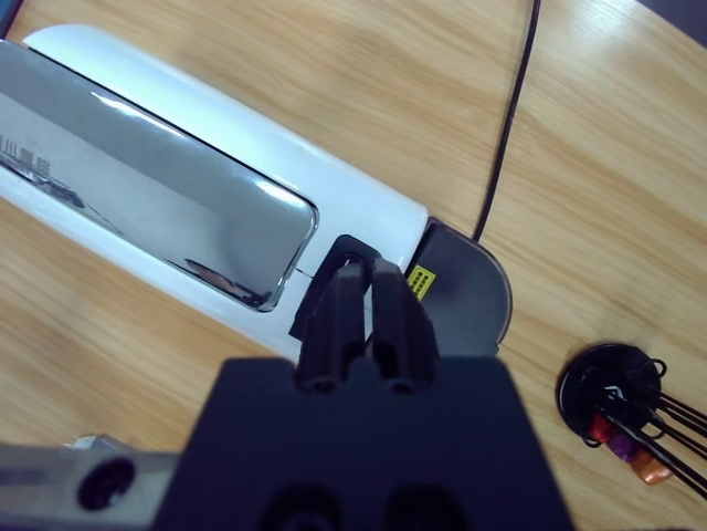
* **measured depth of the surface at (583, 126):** 327 mm
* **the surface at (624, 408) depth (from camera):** 325 mm
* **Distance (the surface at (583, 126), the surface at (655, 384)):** 281 mm
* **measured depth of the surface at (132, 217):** 132 mm
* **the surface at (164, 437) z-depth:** 381 mm
